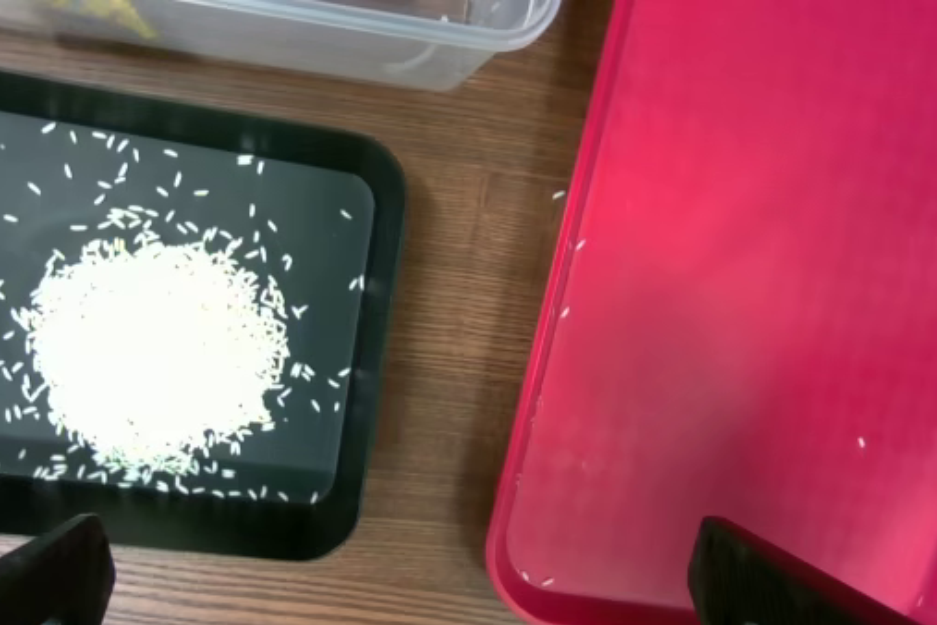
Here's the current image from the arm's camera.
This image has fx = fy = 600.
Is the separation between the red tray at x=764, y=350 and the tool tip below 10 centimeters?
no

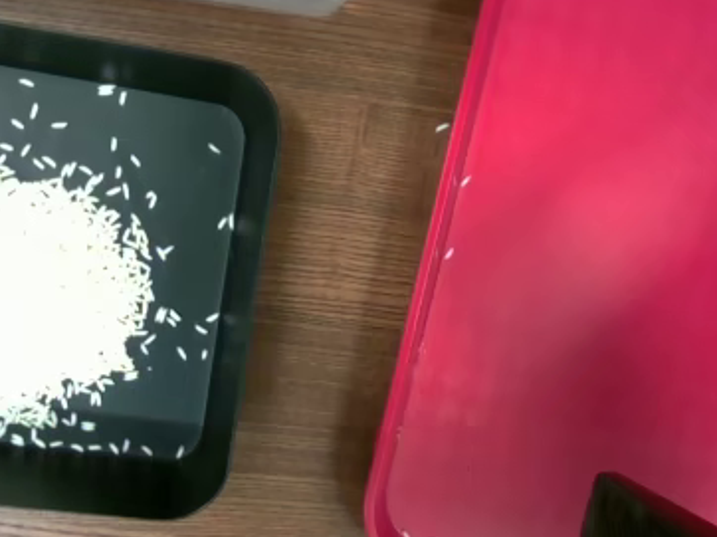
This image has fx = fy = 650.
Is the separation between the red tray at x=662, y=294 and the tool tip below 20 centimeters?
no

